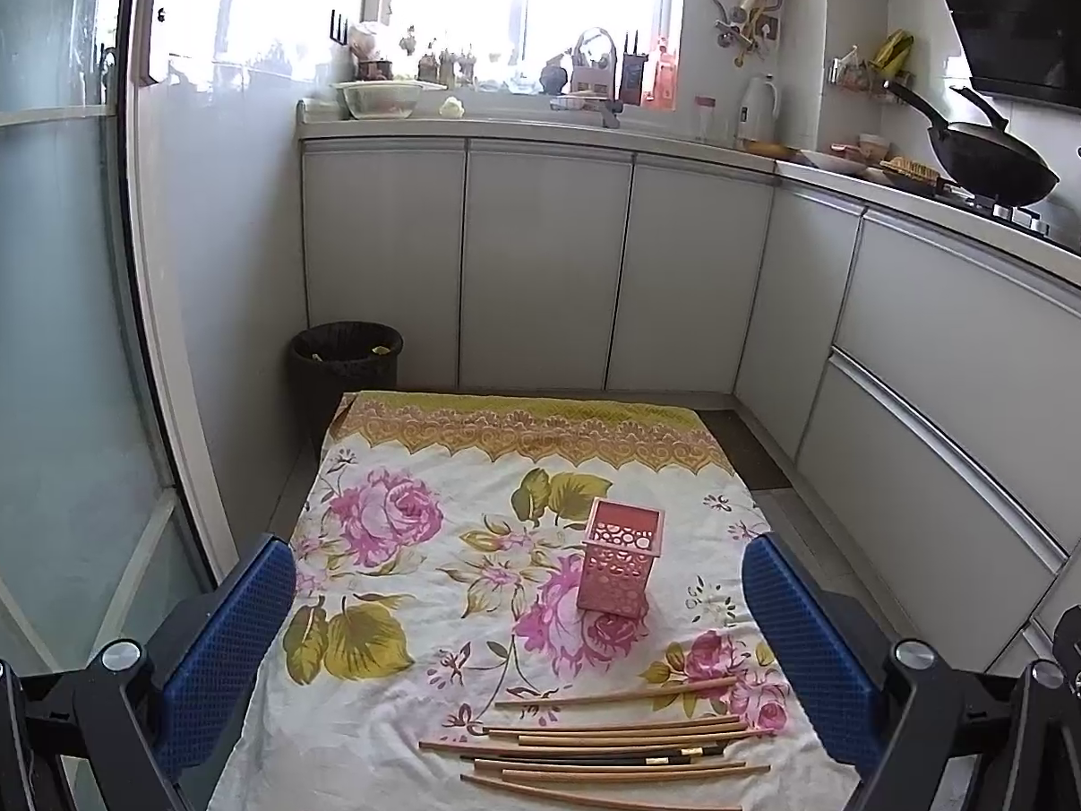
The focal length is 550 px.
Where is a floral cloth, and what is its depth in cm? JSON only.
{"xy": [434, 620], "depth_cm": 53.2}
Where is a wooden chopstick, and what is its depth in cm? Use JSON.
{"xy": [500, 786], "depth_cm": 36.6}
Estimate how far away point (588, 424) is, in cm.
90.1
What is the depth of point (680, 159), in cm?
125.3
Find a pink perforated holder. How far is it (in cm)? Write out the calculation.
Position in the image: (609, 575)
Edge pixels: (584, 552), (652, 565)
Span in the image = sqrt((652 - 584)^2 + (565 - 552)^2) = 69 px
Actual span ≈ 6.9 cm
Distance from the camera = focal length * actual span / span in the image = 550 * 6.9 / 69 = 55.0 cm
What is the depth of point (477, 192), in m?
1.25
